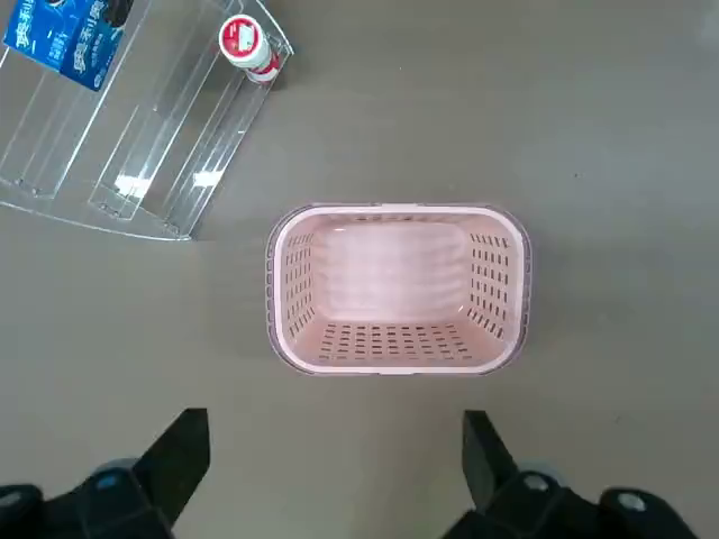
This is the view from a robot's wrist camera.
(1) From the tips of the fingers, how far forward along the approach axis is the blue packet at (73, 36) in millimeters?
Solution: Close to 252 millimetres.
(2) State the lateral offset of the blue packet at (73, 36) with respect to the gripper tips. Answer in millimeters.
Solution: From here, 250 millimetres to the left.
